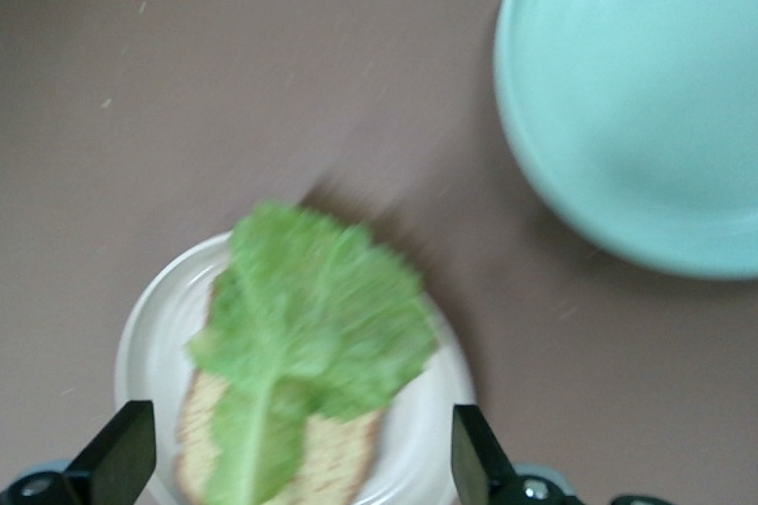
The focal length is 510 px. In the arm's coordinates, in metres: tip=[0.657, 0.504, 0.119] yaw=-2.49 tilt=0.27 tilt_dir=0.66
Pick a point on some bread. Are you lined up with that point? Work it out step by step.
Bread: at (314, 491)
Spot straight below the gripper: (364, 334)
Offset right in the picture ~ -0.032 m
Offset up in the picture ~ -0.096 m
Picture right, in the arm's axes = (cos(yaw), sin(yaw)) = (cos(-2.49), sin(-2.49)) = (-0.795, -0.606)
Picture up, in the arm's axes = (-sin(yaw), cos(yaw)) = (0.606, -0.795)
Move = offset right * picture right + offset up * picture up = -0.032 * (-0.795, -0.606) + (-0.096) * (0.606, -0.795) = (-0.033, 0.096) m
Goal = tip + move = (0.657, 0.504) + (-0.033, 0.096) = (0.624, 0.600) m
Length of the move = sqrt((-0.033)**2 + 0.096**2) = 0.102 m
Lined up (within 0.02 m)? 0.102 >= 0.02, so no
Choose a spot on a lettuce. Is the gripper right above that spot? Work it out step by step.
Lettuce: at (314, 331)
Spot straight below the gripper: (364, 334)
Offset right in the picture ~ -0.023 m
Offset up in the picture ~ 0.001 m
Picture right, in the arm's axes = (cos(yaw), sin(yaw)) = (cos(-2.49), sin(-2.49)) = (-0.795, -0.606)
Picture up, in the arm's axes = (-sin(yaw), cos(yaw)) = (0.606, -0.795)
Move = offset right * picture right + offset up * picture up = -0.023 * (-0.795, -0.606) + 0.001 * (0.606, -0.795) = (0.019, 0.013) m
Goal = tip + move = (0.657, 0.504) + (0.019, 0.013) = (0.676, 0.517) m
Length of the move = sqrt(0.019**2 + 0.013**2) = 0.023 m
Lined up (within 0.02 m)? 0.023 >= 0.02, so no
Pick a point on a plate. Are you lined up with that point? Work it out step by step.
Plate: at (433, 432)
Spot straight below the gripper: (364, 334)
Offset right in the picture ~ 0.031 m
Offset up in the picture ~ -0.061 m
Picture right, in the arm's axes = (cos(yaw), sin(yaw)) = (cos(-2.49), sin(-2.49)) = (-0.795, -0.606)
Picture up, in the arm's axes = (-sin(yaw), cos(yaw)) = (0.606, -0.795)
Move = offset right * picture right + offset up * picture up = 0.031 * (-0.795, -0.606) + (-0.061) * (0.606, -0.795) = (-0.062, 0.030) m
Goal = tip + move = (0.657, 0.504) + (-0.062, 0.030) = (0.595, 0.534) m
Length of the move = sqrt((-0.062)**2 + 0.030**2) = 0.069 m
Lined up (within 0.02 m)? 0.069 >= 0.02, so no
